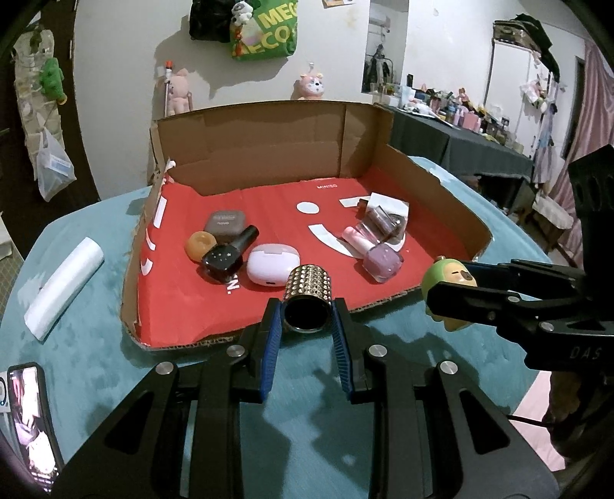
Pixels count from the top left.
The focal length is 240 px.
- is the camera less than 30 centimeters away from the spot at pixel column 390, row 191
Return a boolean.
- false
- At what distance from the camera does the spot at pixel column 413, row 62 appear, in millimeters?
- 1121 millimeters
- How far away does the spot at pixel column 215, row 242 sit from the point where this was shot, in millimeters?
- 250 millimeters
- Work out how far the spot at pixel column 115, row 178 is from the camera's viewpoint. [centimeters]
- 109.8 centimeters
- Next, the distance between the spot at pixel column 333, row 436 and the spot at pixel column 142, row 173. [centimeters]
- 156.1 centimeters
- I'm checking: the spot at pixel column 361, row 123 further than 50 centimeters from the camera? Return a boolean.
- false
